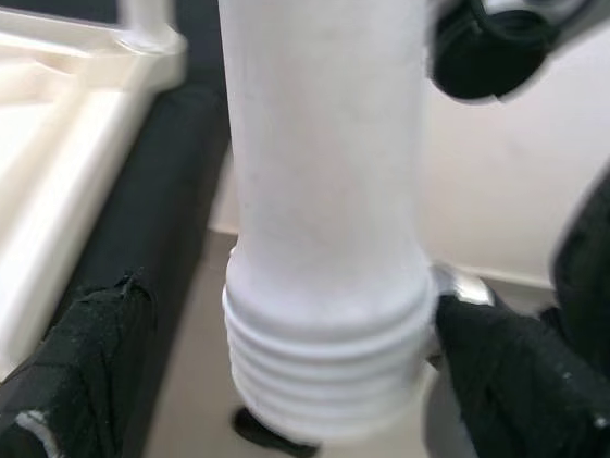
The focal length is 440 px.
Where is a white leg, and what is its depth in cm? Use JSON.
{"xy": [331, 293], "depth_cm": 8.4}
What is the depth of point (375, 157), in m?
0.074
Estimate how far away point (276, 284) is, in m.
0.086
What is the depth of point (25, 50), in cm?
36.2
